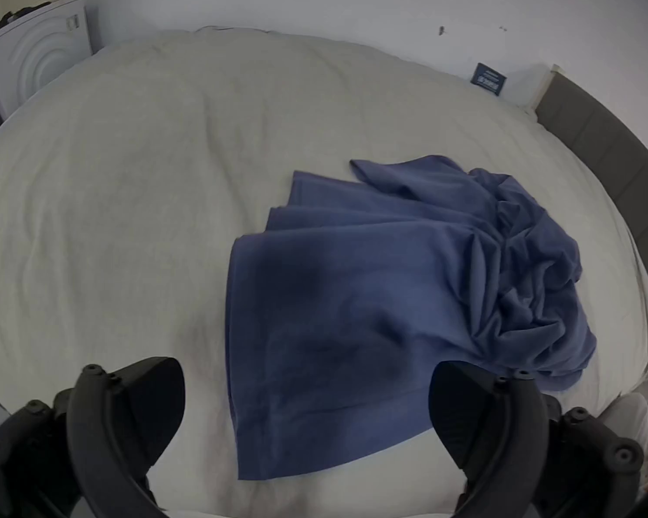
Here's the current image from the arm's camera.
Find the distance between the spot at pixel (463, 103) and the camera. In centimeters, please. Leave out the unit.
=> 49.9
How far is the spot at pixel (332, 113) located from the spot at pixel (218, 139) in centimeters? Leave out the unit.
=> 16.1
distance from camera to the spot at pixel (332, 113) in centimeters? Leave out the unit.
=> 30.0
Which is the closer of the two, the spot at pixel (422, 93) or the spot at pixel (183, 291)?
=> spot at pixel (183, 291)
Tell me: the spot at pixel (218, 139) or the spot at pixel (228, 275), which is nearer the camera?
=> spot at pixel (228, 275)
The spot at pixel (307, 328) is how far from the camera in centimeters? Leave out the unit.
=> 15.0
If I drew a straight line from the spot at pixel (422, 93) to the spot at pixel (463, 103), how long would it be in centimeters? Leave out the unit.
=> 15.7
